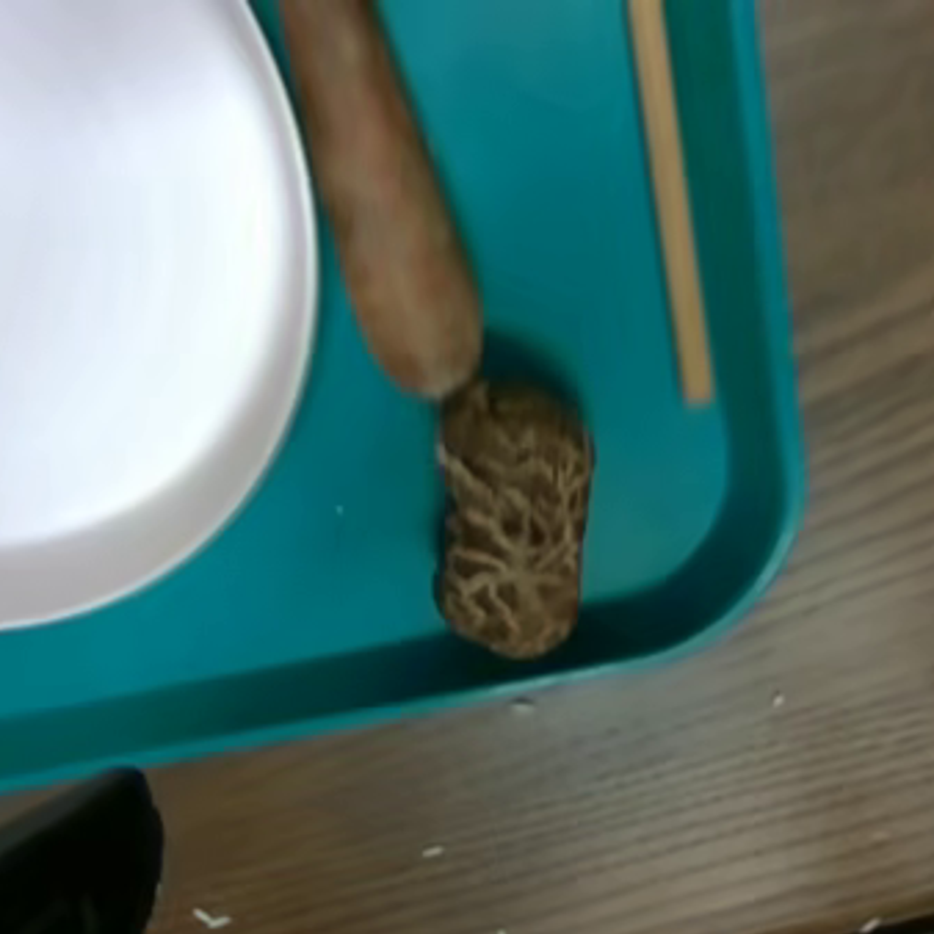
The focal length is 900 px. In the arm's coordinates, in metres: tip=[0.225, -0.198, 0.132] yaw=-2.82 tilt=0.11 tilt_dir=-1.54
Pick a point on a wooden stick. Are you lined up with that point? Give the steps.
Wooden stick: pixel (678, 263)
Going straight down, the gripper lands at: (561, 480)
Gap right in the image ≈ 0.027 m
Gap up in the image ≈ 0.045 m
Image right, in the arm's axes = (cos(yaw), sin(yaw)) = (cos(-2.82), sin(-2.82)) = (-0.949, -0.316)
Image up, in the arm's axes = (-sin(yaw), cos(yaw)) = (0.316, -0.949)
Move = gap right × image right + gap up × image up = 0.027 × (-0.949, -0.316) + 0.045 × (0.316, -0.949) = (-0.011, -0.051) m
Target = tip + move = (0.225, -0.198) + (-0.011, -0.051) = (0.214, -0.249) m
Length of the move = √((-0.011)² + (-0.051)²) = 0.052 m
Lined up (within 0.02 m)? 0.052 ≥ 0.02, so no
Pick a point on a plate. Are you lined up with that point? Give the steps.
Plate: pixel (9, 258)
Going straight down, the gripper lands at: (561, 480)
Gap right in the image ≈ -0.123 m
Gap up in the image ≈ 0.046 m
Image right, in the arm's axes = (cos(yaw), sin(yaw)) = (cos(-2.82), sin(-2.82)) = (-0.949, -0.316)
Image up, in the arm's axes = (-sin(yaw), cos(yaw)) = (0.316, -0.949)
Move = gap right × image right + gap up × image up = -0.123 × (-0.949, -0.316) + 0.046 × (0.316, -0.949) = (0.131, -0.005) m
Target = tip + move = (0.225, -0.198) + (0.131, -0.005) = (0.356, -0.203) m
Length of the move = √(0.131² + (-0.005)²) = 0.131 m
Lined up (within 0.02 m)? 0.131 ≥ 0.02, so no
